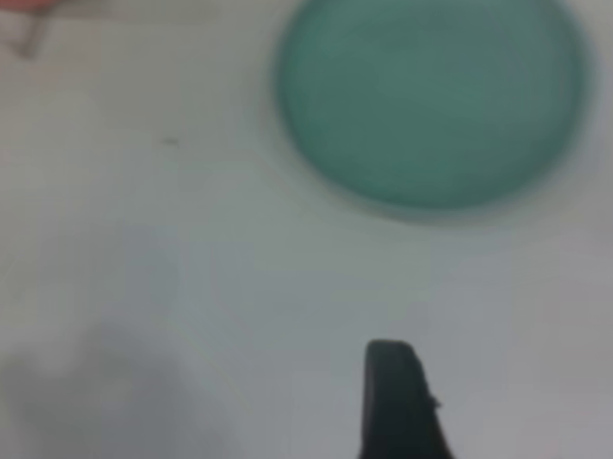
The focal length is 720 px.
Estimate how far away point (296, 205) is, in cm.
47.4
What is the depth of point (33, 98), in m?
0.549
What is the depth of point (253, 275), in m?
0.462
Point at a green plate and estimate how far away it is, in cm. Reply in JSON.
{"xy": [433, 78], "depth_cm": 48.7}
